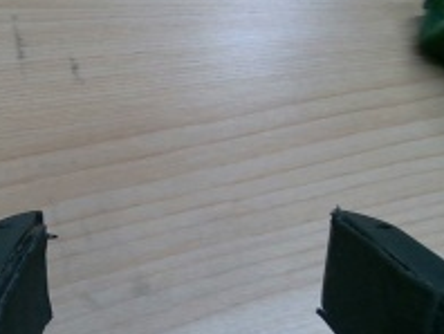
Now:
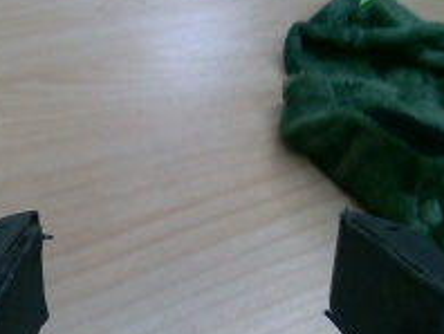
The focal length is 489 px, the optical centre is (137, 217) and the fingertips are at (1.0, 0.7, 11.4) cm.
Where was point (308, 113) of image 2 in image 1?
out of view
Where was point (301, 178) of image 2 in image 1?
[439, 86]
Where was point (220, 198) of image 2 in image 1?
[354, 94]
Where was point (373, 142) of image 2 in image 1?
out of view
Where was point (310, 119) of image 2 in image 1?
out of view
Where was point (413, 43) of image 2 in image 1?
out of view
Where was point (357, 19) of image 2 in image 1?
out of view
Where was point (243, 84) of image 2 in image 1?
out of view
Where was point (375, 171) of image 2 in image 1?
out of view
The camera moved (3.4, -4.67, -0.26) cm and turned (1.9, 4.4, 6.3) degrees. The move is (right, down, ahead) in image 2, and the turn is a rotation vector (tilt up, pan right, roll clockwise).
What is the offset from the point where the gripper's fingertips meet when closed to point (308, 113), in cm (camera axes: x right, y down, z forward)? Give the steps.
Match in image 1: out of view, so can't triangulate
Depth by eye ≈ 23.4 cm
Right of the camera = (x - centre x) * depth / focal length = (308 - 137) * 23.4 / 489 = 8.2 cm
Down from the camera = (y - centre y) * depth / focal length = (113 - 217) * 23.4 / 489 = -5.0 cm
From the fingertips = (right, down, depth) - fingertips = (8.2, -5.0, 23.4) - (1.0, 0.7, 11.4) = (7.2, -5.7, 12.0) cm
Would closing now pinch that exact spot? no
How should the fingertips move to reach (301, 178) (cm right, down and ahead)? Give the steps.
Match in image 1: (439, 86)
Lens distortion: small
Corrected for the turn = (439, 86) rotated by (-1.9, -4.4, -6.3) degrees = (373, 80)
Shift in y = 80 - 178 = -98 px
Pixels from centre = 80 - 217 = -137 px
Depth = (focal length * move down - pixels from centre * move ahead) / shift = (489 * (-4.67) - (-137) * (-0.26)) / (-98) = (-2283.63 - 35.62) / (-98) = -2319.25 / (-98) = 23.7 cm
Right of the camera = (x - centre x) * depth / focal length = (301 - 137) * 23.7 / 489 = 7.9 cm
Down from the camera = (y - centre y) * depth / focal length = (178 - 217) * 23.7 / 489 = -1.9 cm
From the fingertips = (right, down, depth) - fingertips = (7.9, -1.9, 23.7) - (1.0, 0.7, 11.4) = (6.9, -2.6, 12.3) cm
Would closing now pinch that exact spot? no
